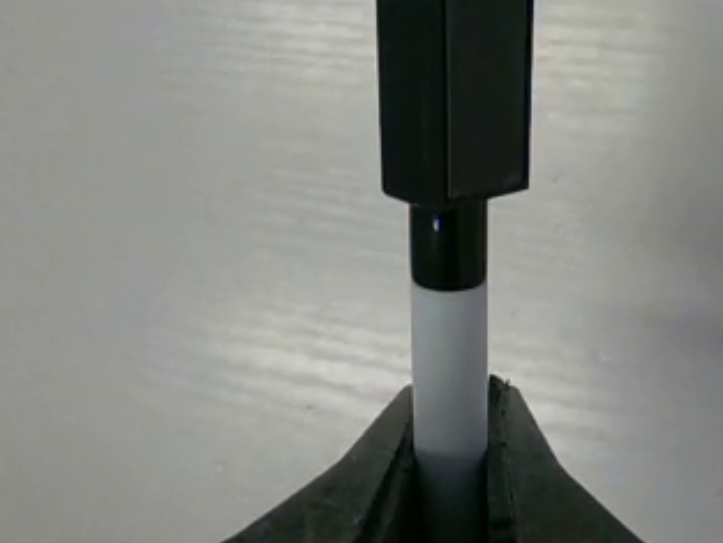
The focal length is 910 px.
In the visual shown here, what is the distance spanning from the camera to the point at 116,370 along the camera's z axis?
0.840 feet

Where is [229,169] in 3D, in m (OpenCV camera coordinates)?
(-0.031, -0.025, 0.229)

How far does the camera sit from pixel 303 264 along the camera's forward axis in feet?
0.741

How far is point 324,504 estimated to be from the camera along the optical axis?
9.6 cm

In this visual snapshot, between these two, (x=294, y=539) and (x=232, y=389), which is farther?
(x=232, y=389)

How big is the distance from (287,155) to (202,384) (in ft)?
0.219

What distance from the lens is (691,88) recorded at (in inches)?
7.10

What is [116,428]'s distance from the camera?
0.854 ft

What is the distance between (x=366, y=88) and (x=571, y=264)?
6.2 centimetres

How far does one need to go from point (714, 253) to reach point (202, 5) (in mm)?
132

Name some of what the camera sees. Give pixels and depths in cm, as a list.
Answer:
- black cap (456, 91): 8.7 cm

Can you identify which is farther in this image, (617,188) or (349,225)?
(349,225)

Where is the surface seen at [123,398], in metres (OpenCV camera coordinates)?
(-0.064, 0.035, 0.257)

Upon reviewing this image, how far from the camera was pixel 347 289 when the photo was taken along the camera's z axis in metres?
0.222

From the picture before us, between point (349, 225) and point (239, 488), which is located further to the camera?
point (239, 488)

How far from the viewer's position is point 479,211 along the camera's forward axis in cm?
9.6

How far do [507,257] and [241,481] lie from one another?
3.85 inches

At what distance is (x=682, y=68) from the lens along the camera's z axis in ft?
0.592
